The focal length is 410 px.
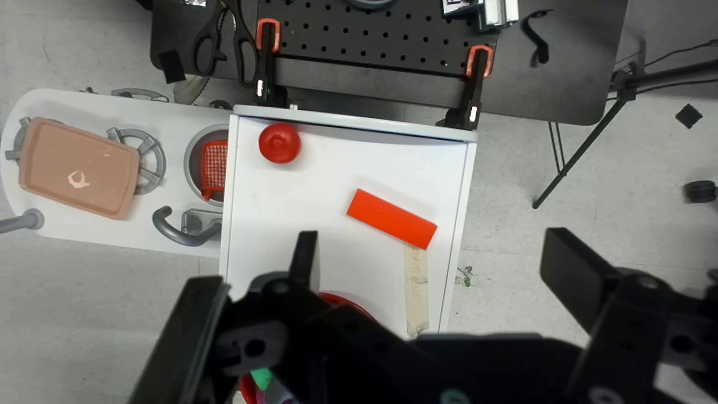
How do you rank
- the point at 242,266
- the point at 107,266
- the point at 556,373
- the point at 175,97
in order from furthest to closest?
the point at 107,266 > the point at 175,97 > the point at 242,266 > the point at 556,373

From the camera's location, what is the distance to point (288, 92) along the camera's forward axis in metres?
0.569

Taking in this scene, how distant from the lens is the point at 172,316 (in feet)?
0.333

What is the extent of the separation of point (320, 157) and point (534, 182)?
97.0 centimetres

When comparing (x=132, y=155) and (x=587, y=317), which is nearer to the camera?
(x=587, y=317)

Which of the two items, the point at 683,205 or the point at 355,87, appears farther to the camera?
the point at 683,205

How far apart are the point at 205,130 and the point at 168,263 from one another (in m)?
0.699

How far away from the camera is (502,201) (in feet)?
4.026

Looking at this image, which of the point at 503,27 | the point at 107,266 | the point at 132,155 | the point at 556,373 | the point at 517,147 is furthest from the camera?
the point at 107,266

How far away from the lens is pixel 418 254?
1.438 ft

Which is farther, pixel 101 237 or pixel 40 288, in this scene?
pixel 40 288

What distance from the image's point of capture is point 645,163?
121.6cm

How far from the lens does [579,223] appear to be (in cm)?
124.0

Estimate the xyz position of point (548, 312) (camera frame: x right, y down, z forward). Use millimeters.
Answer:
(592, 345, 1276)

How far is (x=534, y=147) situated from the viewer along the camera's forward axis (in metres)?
1.206

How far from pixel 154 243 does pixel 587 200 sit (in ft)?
3.848

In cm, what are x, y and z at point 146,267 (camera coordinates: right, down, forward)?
(-69.1, 21.5, 134.4)

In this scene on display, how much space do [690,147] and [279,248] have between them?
1319mm

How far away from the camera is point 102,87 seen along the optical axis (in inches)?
49.64

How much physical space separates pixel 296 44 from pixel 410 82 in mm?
154

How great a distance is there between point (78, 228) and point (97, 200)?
3.48 inches

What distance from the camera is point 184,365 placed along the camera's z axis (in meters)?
0.085

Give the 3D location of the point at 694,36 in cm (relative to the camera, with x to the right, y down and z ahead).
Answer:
(91.5, -45.0, 112.0)
